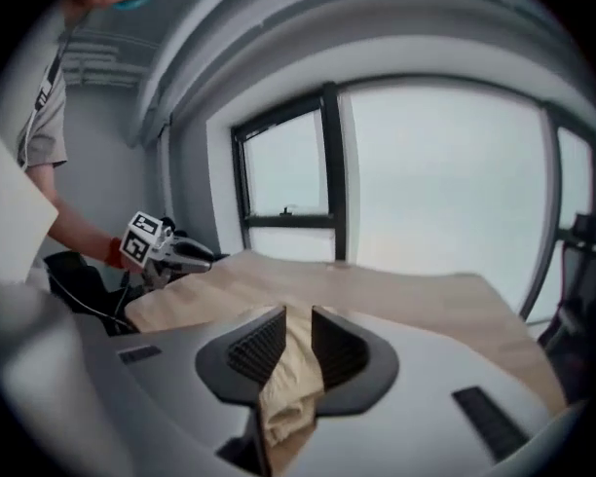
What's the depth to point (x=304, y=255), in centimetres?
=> roughly 118.6 centimetres
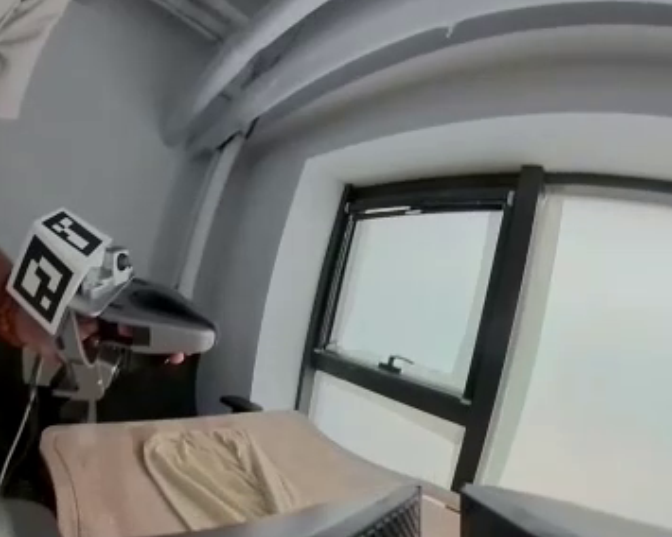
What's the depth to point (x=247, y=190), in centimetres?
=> roughly 188.8 centimetres
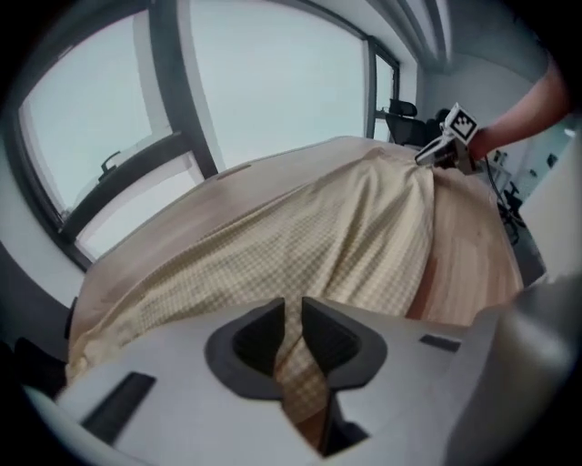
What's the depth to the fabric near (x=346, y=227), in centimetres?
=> roughly 16.8 centimetres
